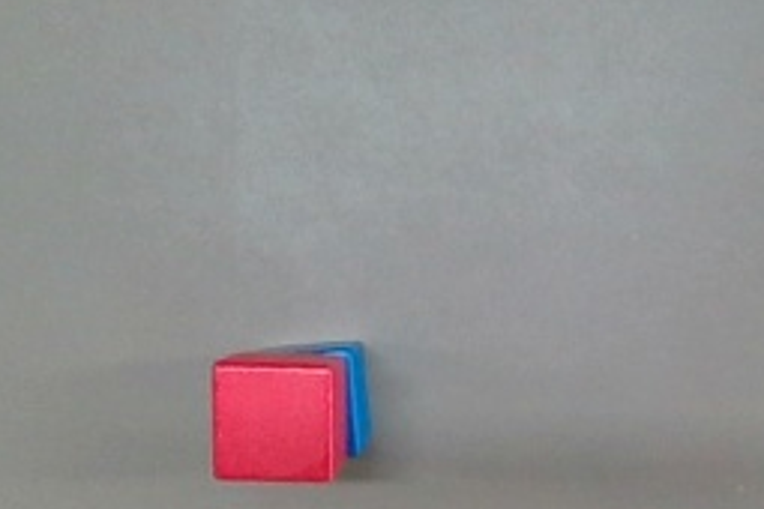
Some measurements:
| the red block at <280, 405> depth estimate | 46.6 cm |
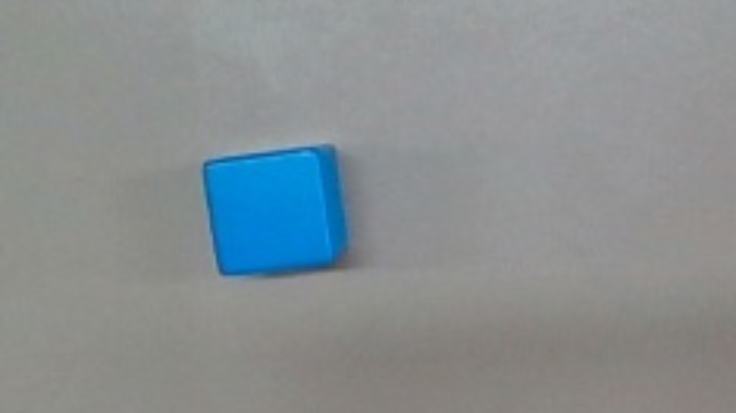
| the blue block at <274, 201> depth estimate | 51.2 cm |
